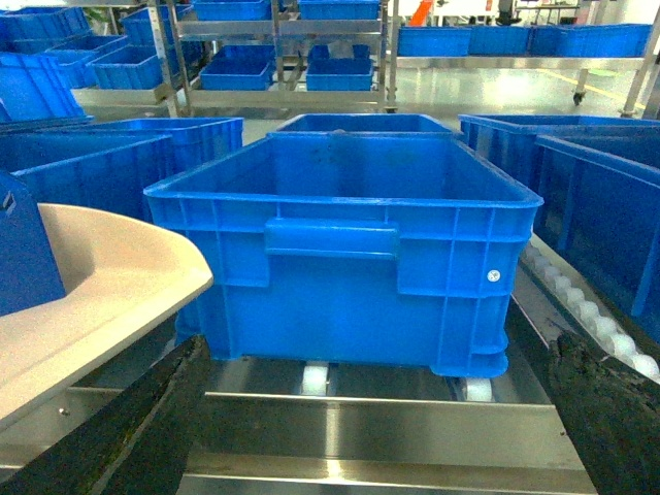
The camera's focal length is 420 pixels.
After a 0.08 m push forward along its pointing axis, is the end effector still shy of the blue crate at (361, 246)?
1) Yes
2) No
1
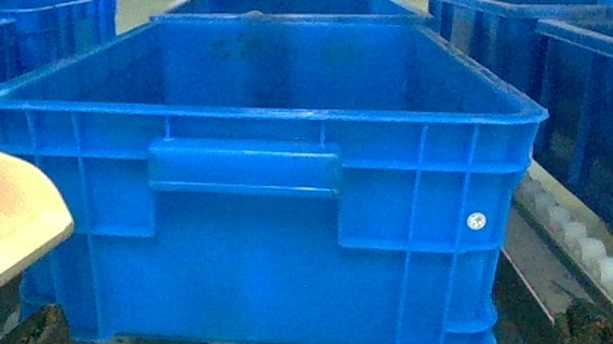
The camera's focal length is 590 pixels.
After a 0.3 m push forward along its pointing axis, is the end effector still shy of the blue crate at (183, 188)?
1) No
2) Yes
1
